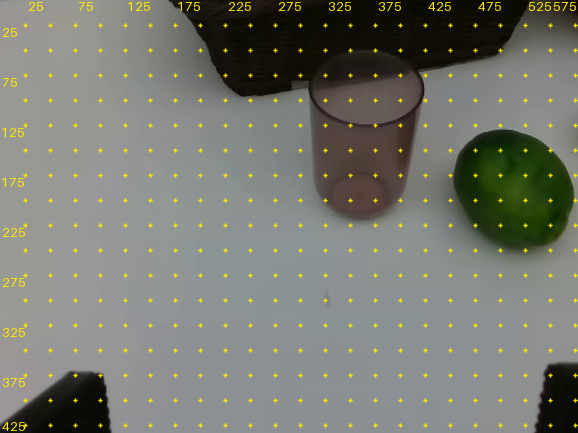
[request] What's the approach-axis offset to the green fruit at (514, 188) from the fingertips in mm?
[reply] ~234 mm
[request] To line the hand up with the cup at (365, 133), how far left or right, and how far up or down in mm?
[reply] right by 39 mm, then up by 1 mm
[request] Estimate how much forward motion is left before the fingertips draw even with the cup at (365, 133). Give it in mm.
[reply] ~220 mm
